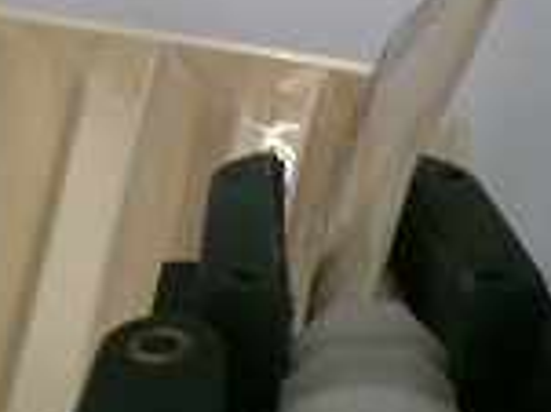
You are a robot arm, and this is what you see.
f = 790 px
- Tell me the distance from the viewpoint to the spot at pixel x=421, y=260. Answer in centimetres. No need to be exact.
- Around 10 centimeters.
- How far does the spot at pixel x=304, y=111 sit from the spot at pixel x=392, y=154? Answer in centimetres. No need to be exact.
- Roughly 15 centimeters.
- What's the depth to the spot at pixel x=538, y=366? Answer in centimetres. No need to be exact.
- The spot at pixel x=538, y=366 sits about 8 centimeters away.
